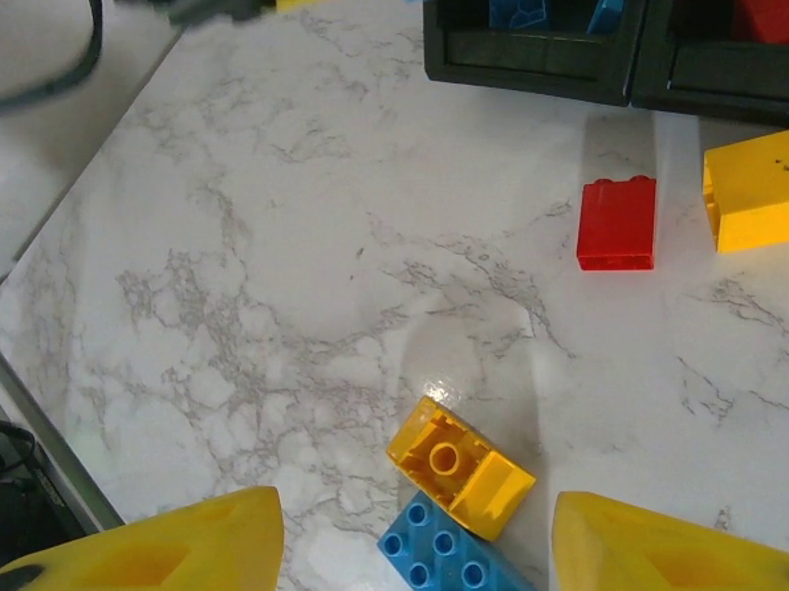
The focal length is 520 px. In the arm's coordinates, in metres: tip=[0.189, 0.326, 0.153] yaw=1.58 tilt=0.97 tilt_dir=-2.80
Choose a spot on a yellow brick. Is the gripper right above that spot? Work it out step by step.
Yellow brick: at (462, 468)
Spot straight below the gripper: (570, 549)
Gap right in the image ≈ -0.036 m
Gap up in the image ≈ 0.031 m
Image right, in the arm's axes = (cos(yaw), sin(yaw)) = (cos(1.58), sin(1.58)) = (-0.009, 1.000)
Image up, in the arm's axes = (-sin(yaw), cos(yaw)) = (-1.000, -0.009)
Move = gap right × image right + gap up × image up = -0.036 × (-0.009, 1.000) + 0.031 × (-1.000, -0.009) = (-0.031, -0.036) m
Target = tip + move = (0.189, 0.326) + (-0.031, -0.036) = (0.158, 0.290) m
Distance to move = √((-0.031)² + (-0.036)²) = 0.048 m
Lined up (within 0.02 m)? 0.048 ≥ 0.02, so no
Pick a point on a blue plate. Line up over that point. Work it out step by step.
Blue plate: at (455, 582)
Spot straight below the gripper: (570, 549)
Gap right in the image ≈ -0.041 m
Gap up in the image ≈ -0.012 m
Image right, in the arm's axes = (cos(yaw), sin(yaw)) = (cos(1.58), sin(1.58)) = (-0.009, 1.000)
Image up, in the arm's axes = (-sin(yaw), cos(yaw)) = (-1.000, -0.009)
Move = gap right × image right + gap up × image up = -0.041 × (-0.009, 1.000) + (-0.012) × (-1.000, -0.009) = (0.012, -0.041) m
Target = tip + move = (0.189, 0.326) + (0.012, -0.041) = (0.201, 0.285) m
Distance to move = √(0.012² + (-0.041)²) = 0.043 m
Lined up to begin with (within 0.02 m)? 0.043 ≥ 0.02, so no
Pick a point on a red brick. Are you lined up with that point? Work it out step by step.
Red brick: at (617, 225)
Spot straight below the gripper: (570, 549)
Gap right in the image ≈ 0.041 m
Gap up in the image ≈ 0.130 m
Image right, in the arm's axes = (cos(yaw), sin(yaw)) = (cos(1.58), sin(1.58)) = (-0.009, 1.000)
Image up, in the arm's axes = (-sin(yaw), cos(yaw)) = (-1.000, -0.009)
Move = gap right × image right + gap up × image up = 0.041 × (-0.009, 1.000) + 0.130 × (-1.000, -0.009) = (-0.130, 0.040) m
Target = tip + move = (0.189, 0.326) + (-0.130, 0.040) = (0.059, 0.366) m
Distance to move = √((-0.130)² + 0.040²) = 0.136 m
Lined up (within 0.02 m)? 0.136 ≥ 0.02, so no
